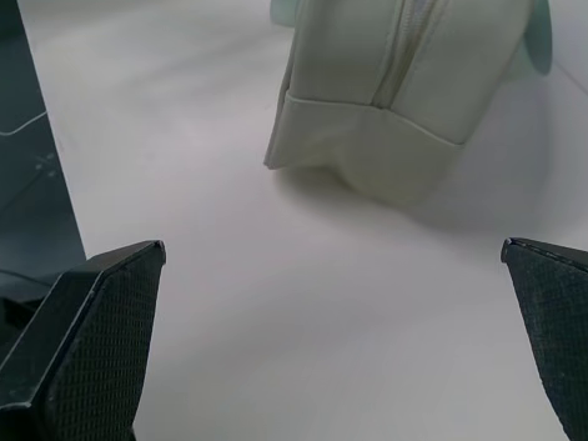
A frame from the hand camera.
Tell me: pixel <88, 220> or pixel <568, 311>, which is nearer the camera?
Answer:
Pixel <568, 311>
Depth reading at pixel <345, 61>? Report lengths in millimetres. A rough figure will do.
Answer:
226 millimetres
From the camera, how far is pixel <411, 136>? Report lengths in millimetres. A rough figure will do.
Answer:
248 millimetres
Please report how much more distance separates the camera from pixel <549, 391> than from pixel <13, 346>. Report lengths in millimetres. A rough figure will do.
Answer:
23 millimetres
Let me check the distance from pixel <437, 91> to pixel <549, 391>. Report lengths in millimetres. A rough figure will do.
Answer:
175 millimetres
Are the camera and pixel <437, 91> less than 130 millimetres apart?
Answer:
No
